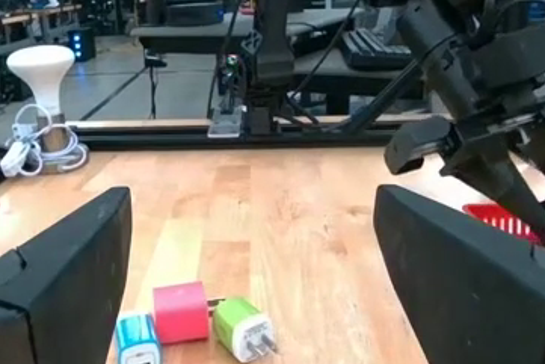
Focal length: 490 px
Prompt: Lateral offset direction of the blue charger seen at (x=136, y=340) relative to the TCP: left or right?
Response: left

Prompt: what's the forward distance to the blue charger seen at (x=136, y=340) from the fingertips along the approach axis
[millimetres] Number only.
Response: 170

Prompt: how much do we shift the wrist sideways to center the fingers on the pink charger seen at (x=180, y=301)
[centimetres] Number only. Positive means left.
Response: +3.0

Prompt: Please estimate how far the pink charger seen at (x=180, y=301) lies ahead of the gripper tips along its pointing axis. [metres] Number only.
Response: 0.201

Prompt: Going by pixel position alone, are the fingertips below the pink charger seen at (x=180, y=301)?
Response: no

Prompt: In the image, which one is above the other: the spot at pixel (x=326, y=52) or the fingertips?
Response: the spot at pixel (x=326, y=52)

